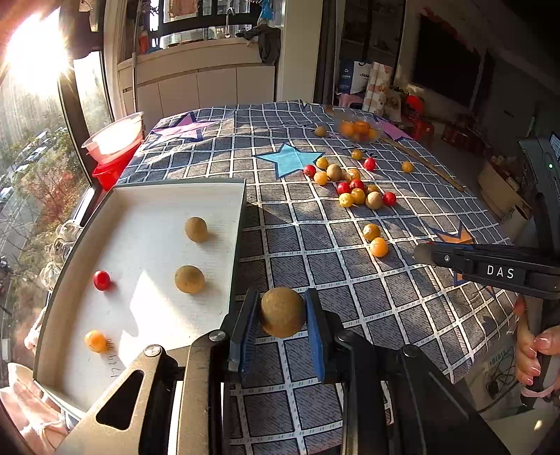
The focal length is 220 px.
Prompt: Can you tell how far pixel 142,216 is from the camera? Reply in plain English.
Response: Measured from the camera, pixel 142,216 is 24.9 cm away.

Prompt: Estimate how far pixel 407,236 lies from pixel 226,64 in the physical scene. Reply in plain English.
Response: The distance of pixel 226,64 from pixel 407,236 is about 159.5 cm.

Prompt: Determine whether pixel 407,236 or pixel 166,295 is closer to the camera. Reply in plain English.
Response: Between pixel 407,236 and pixel 166,295, the one more in the foreground is pixel 166,295.

Prompt: camera-to-pixel 226,64 minus camera-to-pixel 336,159? Reply in plain English.
Response: The camera's distance to pixel 226,64 is greater than its distance to pixel 336,159 by 73.7 cm.

